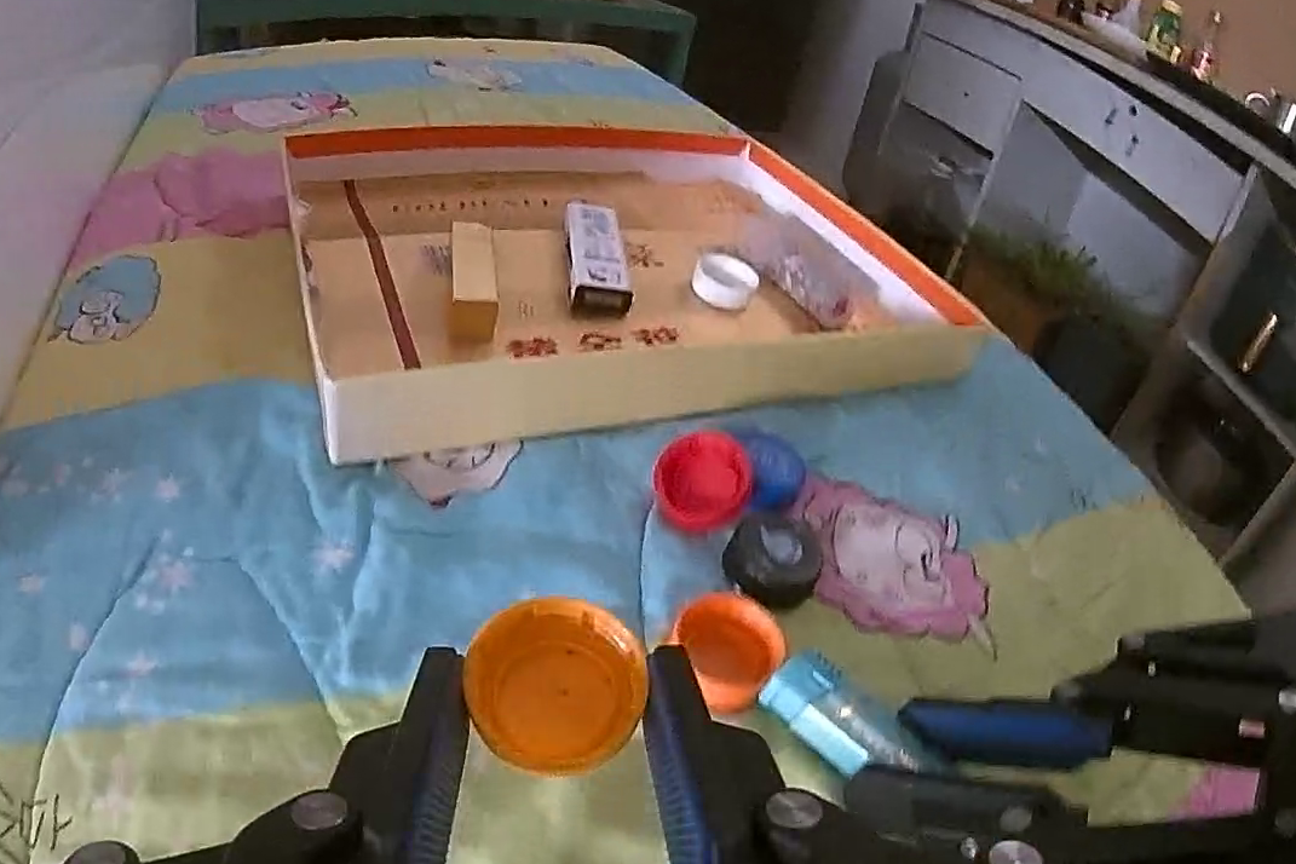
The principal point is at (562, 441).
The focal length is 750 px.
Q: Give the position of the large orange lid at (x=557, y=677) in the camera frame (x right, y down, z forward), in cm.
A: 0.0, 3.2, 11.7
